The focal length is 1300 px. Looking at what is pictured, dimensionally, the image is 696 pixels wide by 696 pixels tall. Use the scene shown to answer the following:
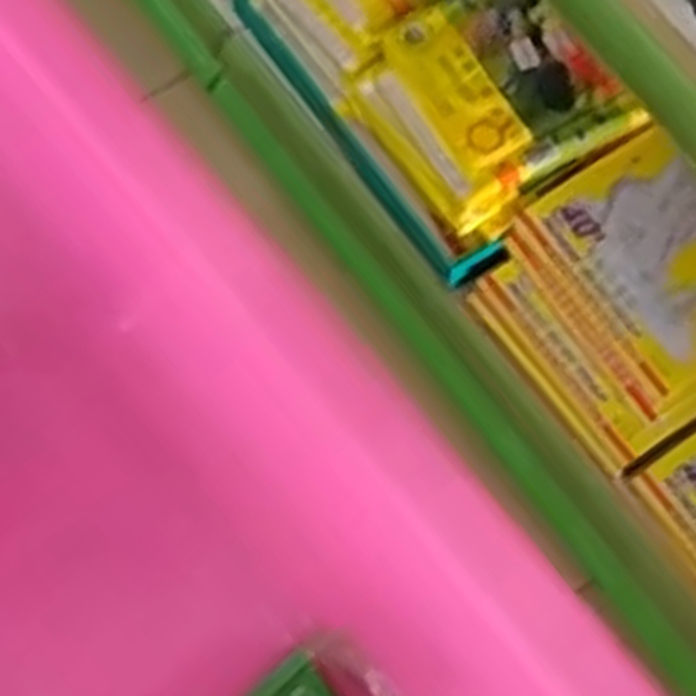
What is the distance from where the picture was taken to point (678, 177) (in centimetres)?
94.2

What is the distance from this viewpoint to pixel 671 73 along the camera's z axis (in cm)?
64.9

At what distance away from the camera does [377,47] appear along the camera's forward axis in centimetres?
98.8

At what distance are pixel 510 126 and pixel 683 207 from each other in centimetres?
14.0

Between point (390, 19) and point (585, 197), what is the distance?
199 millimetres

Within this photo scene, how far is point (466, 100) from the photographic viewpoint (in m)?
0.944

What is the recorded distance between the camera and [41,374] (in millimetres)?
584

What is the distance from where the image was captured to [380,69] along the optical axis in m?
0.990

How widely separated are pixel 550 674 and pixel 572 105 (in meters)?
0.718

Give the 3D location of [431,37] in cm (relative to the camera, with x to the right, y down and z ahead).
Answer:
(6.1, -22.5, 96.7)

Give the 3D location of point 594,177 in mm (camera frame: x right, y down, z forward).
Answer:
(177, -122, 938)

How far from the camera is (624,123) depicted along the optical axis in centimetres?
93.4

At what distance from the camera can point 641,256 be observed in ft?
3.108

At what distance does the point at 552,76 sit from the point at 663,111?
302mm

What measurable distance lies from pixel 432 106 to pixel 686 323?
9.36 inches

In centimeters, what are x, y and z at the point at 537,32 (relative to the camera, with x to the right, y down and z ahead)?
(13.8, -22.8, 96.0)

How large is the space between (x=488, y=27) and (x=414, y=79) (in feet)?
0.229

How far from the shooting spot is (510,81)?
0.949 metres
